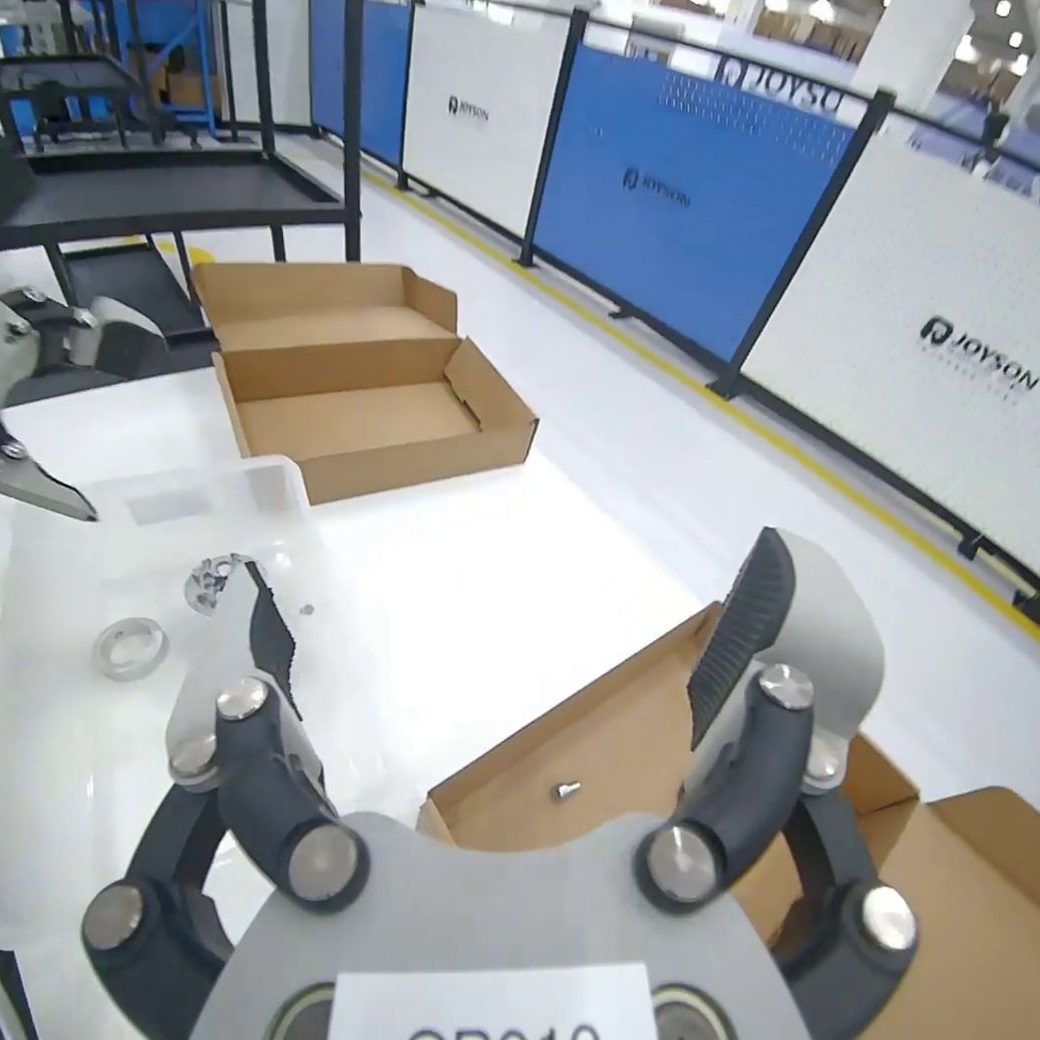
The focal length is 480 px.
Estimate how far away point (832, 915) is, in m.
0.064
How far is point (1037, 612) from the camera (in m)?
1.322
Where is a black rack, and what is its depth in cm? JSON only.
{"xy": [150, 186], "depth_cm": 63.1}
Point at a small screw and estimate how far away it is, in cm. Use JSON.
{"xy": [566, 788], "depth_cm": 34.1}
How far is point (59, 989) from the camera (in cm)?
22.1
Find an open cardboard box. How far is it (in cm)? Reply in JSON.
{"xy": [371, 387], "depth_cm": 66.0}
